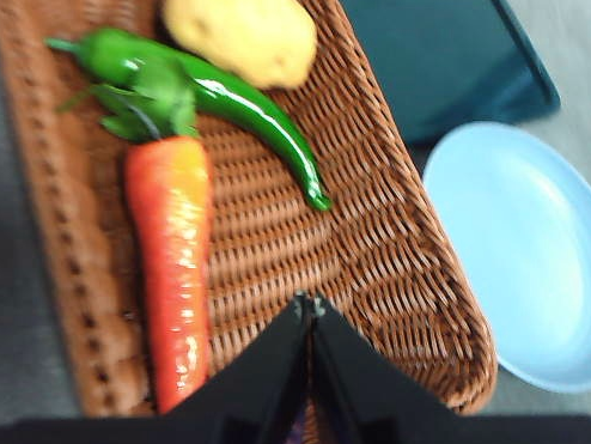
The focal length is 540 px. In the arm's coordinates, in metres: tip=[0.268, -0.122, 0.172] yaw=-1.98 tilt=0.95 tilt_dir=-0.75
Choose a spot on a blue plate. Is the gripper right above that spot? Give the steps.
Blue plate: pixel (530, 230)
Going straight down, the gripper lands at: (168, 411)
Offset right in the image ≈ 0.267 m
Offset up in the image ≈ 0.149 m
Image right, in the arm's axes = (cos(yaw), sin(yaw)) = (cos(-1.98), sin(-1.98)) = (-0.398, -0.917)
Image up, in the arm's axes = (-sin(yaw), cos(yaw)) = (0.917, -0.398)
Move = offset right × image right + offset up × image up = 0.267 × (-0.398, -0.917) + 0.149 × (0.917, -0.398) = (0.030, -0.304) m
Target = tip + move = (0.268, -0.122) + (0.030, -0.304) = (0.298, -0.426) m
Distance to move = √(0.030² + (-0.304)²) = 0.305 m
Lined up (within 0.02 m)? 0.305 ≥ 0.02, so no
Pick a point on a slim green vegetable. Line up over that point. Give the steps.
Slim green vegetable: pixel (117, 56)
Going straight down, the gripper lands at: (168, 411)
Offset right in the image ≈ -0.055 m
Offset up in the image ≈ 0.166 m
Image right, in the arm's axes = (cos(yaw), sin(yaw)) = (cos(-1.98), sin(-1.98)) = (-0.398, -0.917)
Image up, in the arm's axes = (-sin(yaw), cos(yaw)) = (0.917, -0.398)
Move = offset right × image right + offset up × image up = -0.055 × (-0.398, -0.917) + 0.166 × (0.917, -0.398) = (0.174, -0.016) m
Target = tip + move = (0.268, -0.122) + (0.174, -0.016) = (0.442, -0.138) m
Distance to move = √(0.174² + (-0.016)²) = 0.175 m
Lined up before the move (within 0.02 m)? 0.175 ≥ 0.02, so no
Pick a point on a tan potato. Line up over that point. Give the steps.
Tan potato: pixel (226, 10)
Going straight down, the gripper lands at: (168, 411)
Offset right in the image ≈ -0.008 m (as if seen from straight overhead; perspective puts the point's pixel right of the landing spot)
Offset up in the image ≈ 0.192 m
Image right, in the arm's axes = (cos(yaw), sin(yaw)) = (cos(-1.98), sin(-1.98)) = (-0.398, -0.917)
Image up, in the arm's axes = (-sin(yaw), cos(yaw)) = (0.917, -0.398)
Move = offset right × image right + offset up × image up = -0.008 × (-0.398, -0.917) + 0.192 × (0.917, -0.398) = (0.179, -0.069) m
Target = tip + move = (0.268, -0.122) + (0.179, -0.069) = (0.447, -0.191) m
Distance to move = √(0.179² + (-0.069)²) = 0.192 m
Lined up before the move (within 0.02 m)? 0.192 ≥ 0.02, so no
